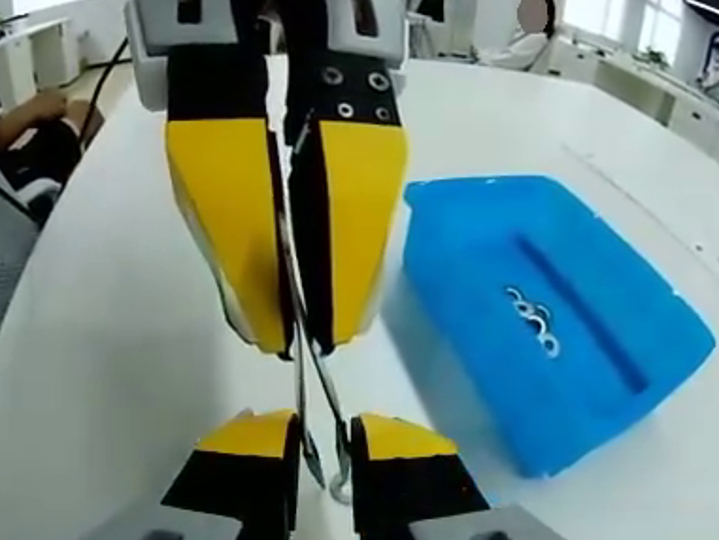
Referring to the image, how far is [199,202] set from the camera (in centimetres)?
7.0

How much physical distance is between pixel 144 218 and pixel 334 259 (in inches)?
9.26

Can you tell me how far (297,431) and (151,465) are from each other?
0.287 ft

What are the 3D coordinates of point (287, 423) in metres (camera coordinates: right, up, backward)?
(-0.018, -0.039, -0.095)

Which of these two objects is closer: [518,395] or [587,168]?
[518,395]

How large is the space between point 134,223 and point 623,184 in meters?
0.52

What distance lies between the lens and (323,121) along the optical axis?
83mm

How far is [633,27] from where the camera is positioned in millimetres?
3930

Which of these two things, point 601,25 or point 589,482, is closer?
point 589,482

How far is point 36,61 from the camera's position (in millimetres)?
2465

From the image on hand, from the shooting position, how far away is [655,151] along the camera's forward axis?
0.55 metres

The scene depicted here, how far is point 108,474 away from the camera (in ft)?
0.41

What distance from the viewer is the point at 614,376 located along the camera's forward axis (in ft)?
0.62

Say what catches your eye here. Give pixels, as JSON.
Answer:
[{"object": "washers", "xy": [535, 321]}]

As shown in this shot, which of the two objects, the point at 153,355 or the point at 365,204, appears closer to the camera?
the point at 365,204

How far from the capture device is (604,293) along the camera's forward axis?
21.8 cm

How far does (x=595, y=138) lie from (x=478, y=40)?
3.96 m

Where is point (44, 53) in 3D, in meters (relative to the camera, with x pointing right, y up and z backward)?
(-2.958, 1.986, -2.463)
